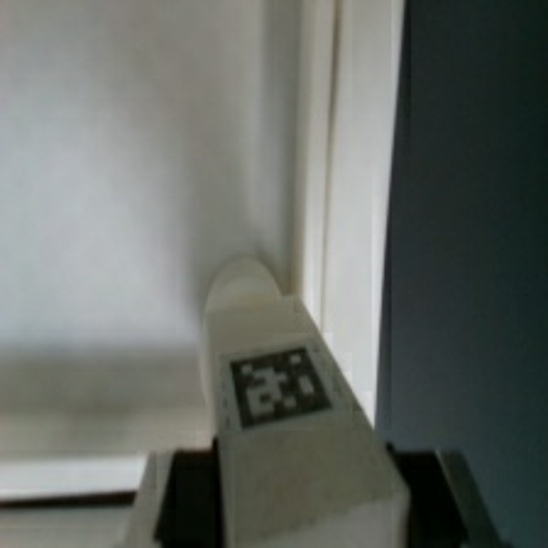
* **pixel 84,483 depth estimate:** 140 millimeters
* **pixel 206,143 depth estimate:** 146 millimeters
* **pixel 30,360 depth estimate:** 146 millimeters
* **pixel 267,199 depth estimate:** 151 millimeters
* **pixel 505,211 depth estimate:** 168 millimeters
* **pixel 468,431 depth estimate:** 177 millimeters
